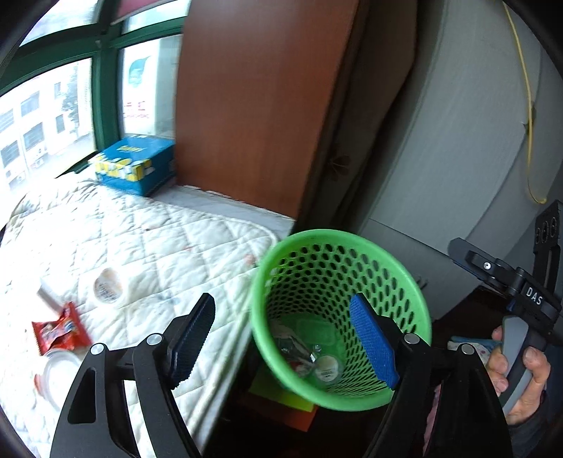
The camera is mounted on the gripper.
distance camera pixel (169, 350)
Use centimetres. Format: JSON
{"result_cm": 7}
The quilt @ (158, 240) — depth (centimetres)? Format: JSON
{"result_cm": 34}
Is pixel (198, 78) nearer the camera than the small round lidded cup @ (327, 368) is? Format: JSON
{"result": true}
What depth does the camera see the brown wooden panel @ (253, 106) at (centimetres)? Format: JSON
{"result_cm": 31}
